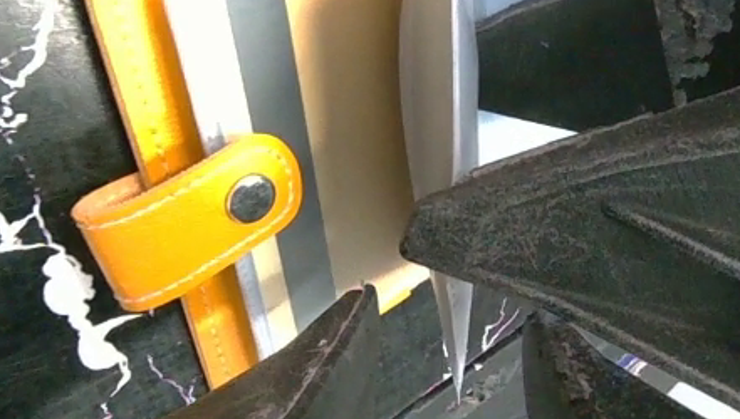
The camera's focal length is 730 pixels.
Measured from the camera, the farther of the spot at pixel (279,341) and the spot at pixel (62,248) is the spot at pixel (279,341).
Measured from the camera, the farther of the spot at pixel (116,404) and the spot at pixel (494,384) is the spot at pixel (494,384).
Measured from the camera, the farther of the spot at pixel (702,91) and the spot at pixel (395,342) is the spot at pixel (395,342).
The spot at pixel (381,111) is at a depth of 16.8 cm.
